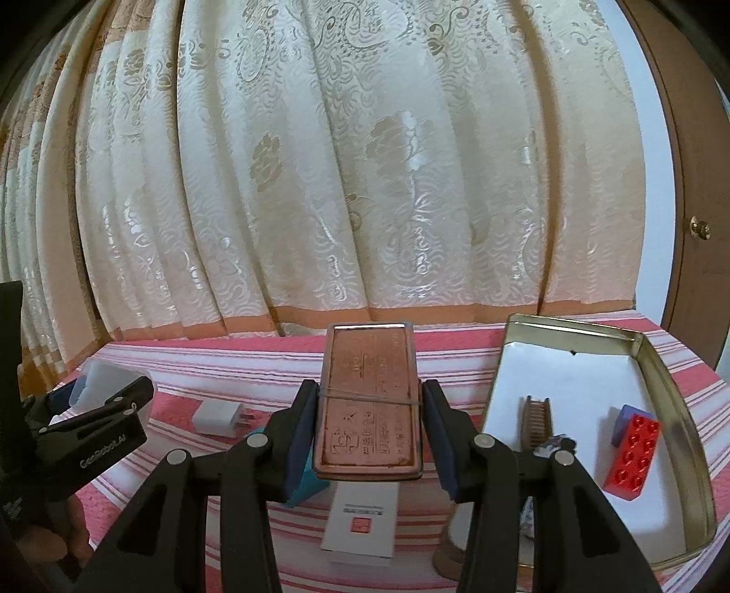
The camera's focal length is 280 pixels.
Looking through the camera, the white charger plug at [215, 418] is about 0.226 m away.
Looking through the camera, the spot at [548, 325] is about 0.296 m away.
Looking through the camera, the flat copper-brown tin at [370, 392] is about 0.108 m away.
